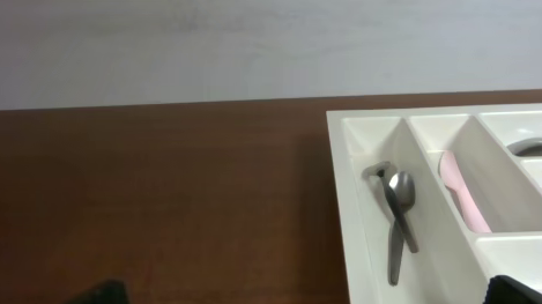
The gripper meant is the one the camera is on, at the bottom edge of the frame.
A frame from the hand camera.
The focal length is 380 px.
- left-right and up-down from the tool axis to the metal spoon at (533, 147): 26.7 centimeters to the right, then 10.5 centimeters down
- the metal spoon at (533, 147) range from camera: 44.6 centimeters
